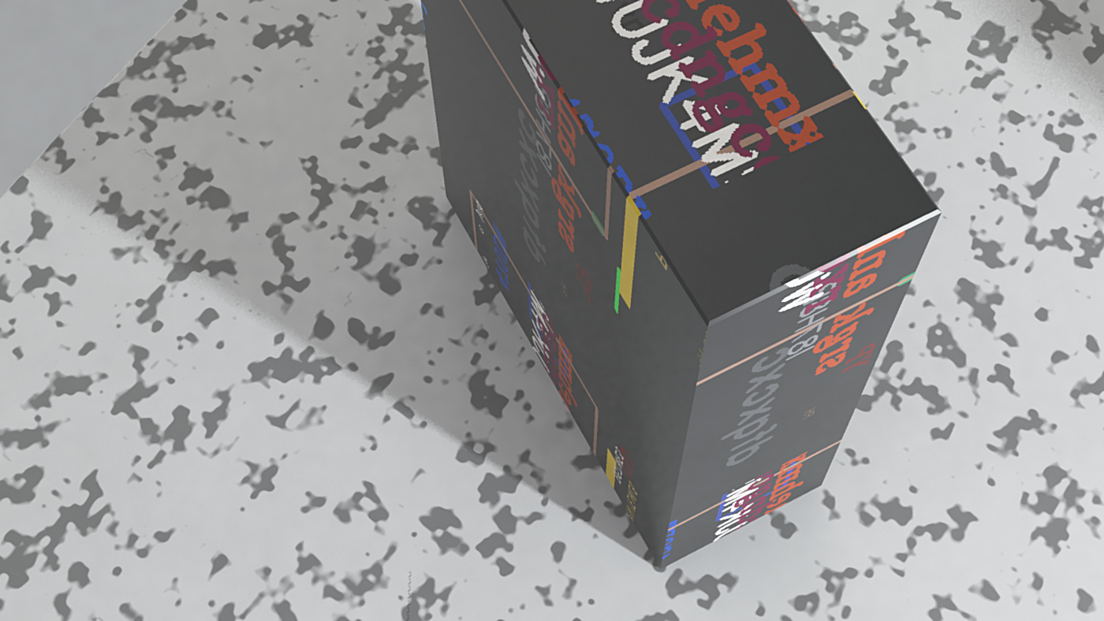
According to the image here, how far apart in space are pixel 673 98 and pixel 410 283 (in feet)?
0.708

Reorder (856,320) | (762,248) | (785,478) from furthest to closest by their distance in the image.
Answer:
(785,478) → (856,320) → (762,248)

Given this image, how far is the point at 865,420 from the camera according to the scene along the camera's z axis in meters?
0.560

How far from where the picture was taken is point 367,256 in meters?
0.589

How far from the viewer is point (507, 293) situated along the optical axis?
57.1cm

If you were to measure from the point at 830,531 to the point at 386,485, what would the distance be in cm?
15.2

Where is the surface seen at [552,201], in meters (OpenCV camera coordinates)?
(0.000, -0.030, 0.447)

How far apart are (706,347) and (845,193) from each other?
0.049 meters

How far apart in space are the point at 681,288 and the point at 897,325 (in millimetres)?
228

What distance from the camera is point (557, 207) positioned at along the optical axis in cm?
44.5

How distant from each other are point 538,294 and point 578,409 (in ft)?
0.156

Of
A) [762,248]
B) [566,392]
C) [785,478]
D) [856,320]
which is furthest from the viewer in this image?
[566,392]

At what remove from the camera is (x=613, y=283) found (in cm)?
42.4

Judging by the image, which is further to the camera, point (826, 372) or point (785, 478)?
point (785, 478)

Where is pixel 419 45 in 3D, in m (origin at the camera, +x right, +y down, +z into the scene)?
(-0.052, -0.104, 0.629)

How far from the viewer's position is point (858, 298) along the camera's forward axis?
39.9 centimetres

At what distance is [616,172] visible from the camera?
380mm

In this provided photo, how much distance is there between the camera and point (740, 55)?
39.4cm

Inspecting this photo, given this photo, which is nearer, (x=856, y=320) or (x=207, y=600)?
(x=856, y=320)

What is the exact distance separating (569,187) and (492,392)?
6.21 inches

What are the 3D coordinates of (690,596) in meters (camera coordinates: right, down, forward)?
(0.046, 0.095, 0.533)

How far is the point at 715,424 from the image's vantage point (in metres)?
0.429
